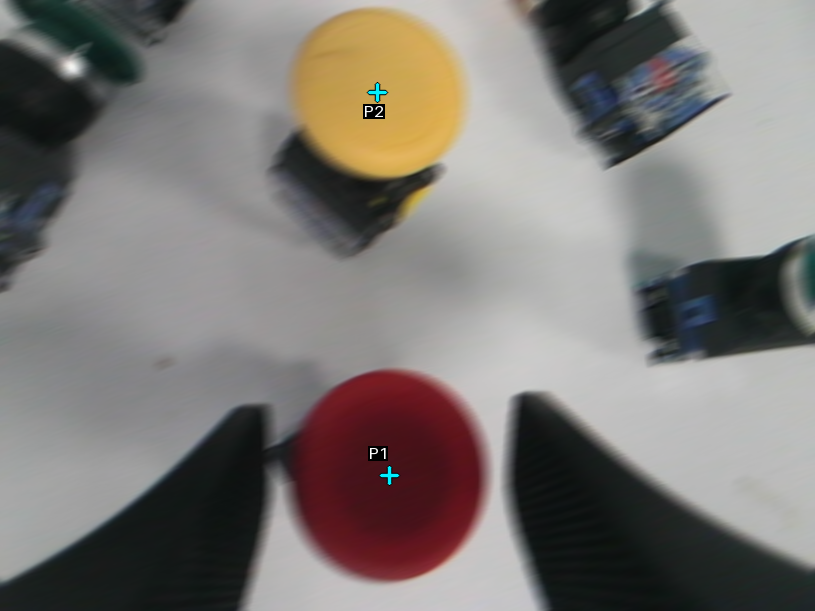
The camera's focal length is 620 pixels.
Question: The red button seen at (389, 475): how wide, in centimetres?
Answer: 3.9

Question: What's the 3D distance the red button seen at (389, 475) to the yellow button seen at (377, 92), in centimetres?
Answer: 8.1

